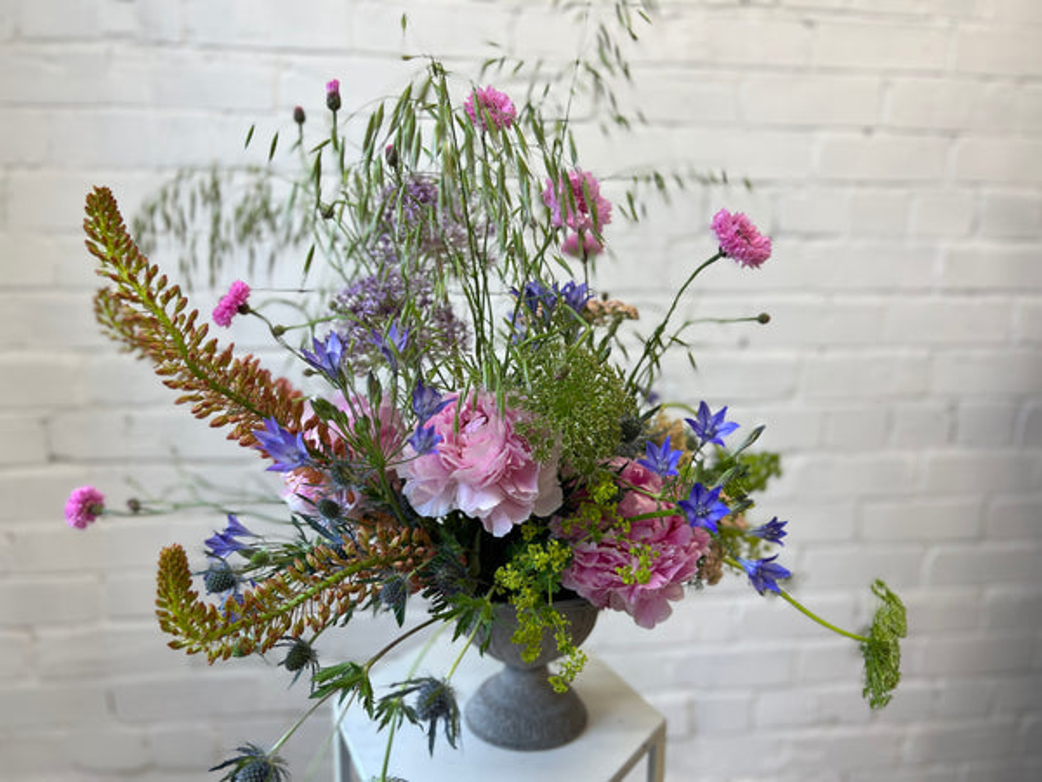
Tell me the distance from the viewpoint to the grey vase at (528, 687). Roughly is fine.
=> 121 centimetres
Tell me the distance from the viewpoint to the drooping flower stem at (660, 329). Roughly is fine.
=> 105 centimetres
Tell me the distance from the viewpoint to the pink bloom cluster at (627, 551). Roughly is fine.
=> 105 centimetres
